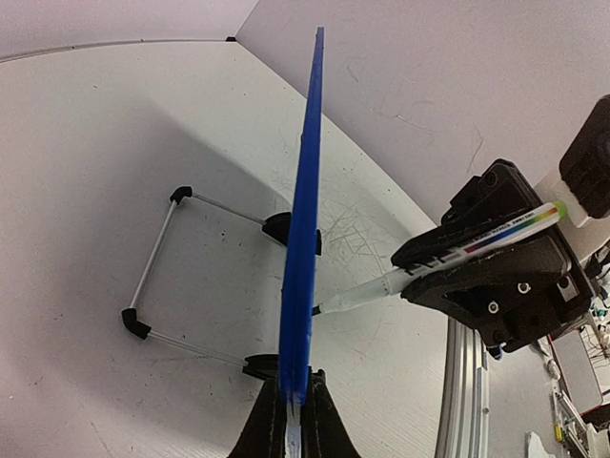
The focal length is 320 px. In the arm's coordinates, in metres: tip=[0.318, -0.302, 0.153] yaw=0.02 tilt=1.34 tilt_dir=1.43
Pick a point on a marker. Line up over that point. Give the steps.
Marker: pixel (543, 217)
Where the gripper would land: (173, 437)
Gap right in the picture ~ 0.082 m
Gap up in the picture ~ 0.056 m
Picture right, in the arm's axes = (cos(yaw), sin(yaw)) = (cos(0.02), sin(0.02)) = (1.000, 0.020)
Picture up, in the arm's axes = (-sin(yaw), cos(yaw)) = (-0.020, 1.000)
Move = gap right * picture right + gap up * picture up = 0.082 * (1.000, 0.020) + 0.056 * (-0.020, 1.000) = (0.081, 0.058) m
New position = tip + move = (0.318, -0.302) + (0.081, 0.058) = (0.399, -0.244) m
Distance to move = sqrt(0.081**2 + 0.058**2) = 0.100 m
Lined up before the move (within 0.02 m)? 0.100 >= 0.02, so no
